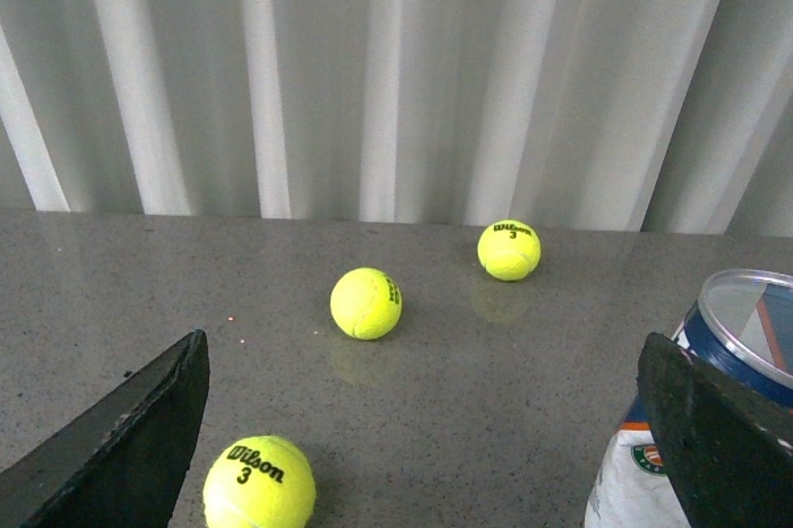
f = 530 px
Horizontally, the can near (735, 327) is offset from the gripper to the right.
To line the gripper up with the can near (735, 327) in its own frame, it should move 6 inches to the right and 3 inches down.
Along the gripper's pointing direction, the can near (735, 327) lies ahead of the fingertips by 4 inches.
